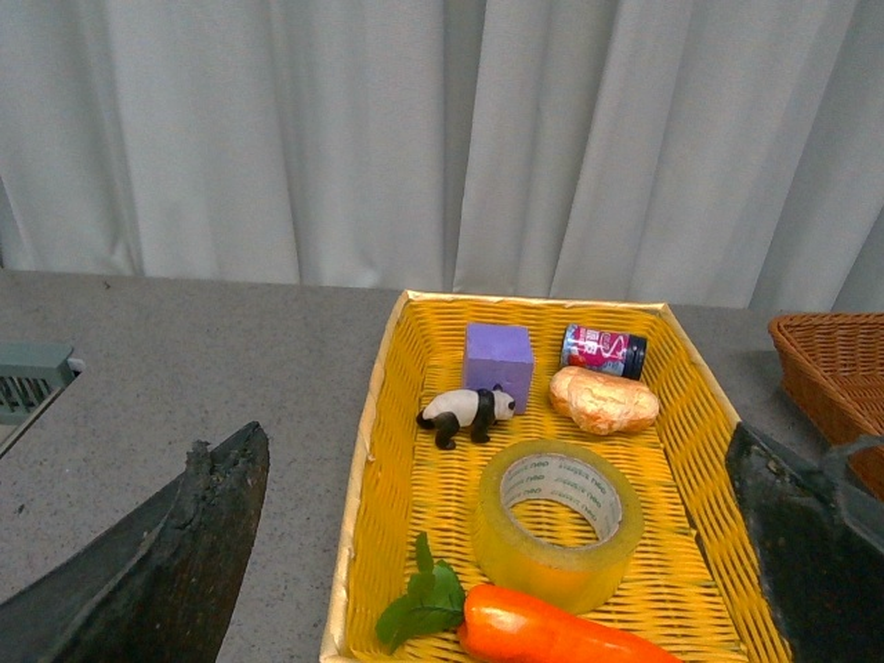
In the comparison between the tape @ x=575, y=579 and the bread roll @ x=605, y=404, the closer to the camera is the tape.
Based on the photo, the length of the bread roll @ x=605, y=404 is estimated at 4 inches.
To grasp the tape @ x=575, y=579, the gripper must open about 4 inches.
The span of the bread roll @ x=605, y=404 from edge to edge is 2 inches.
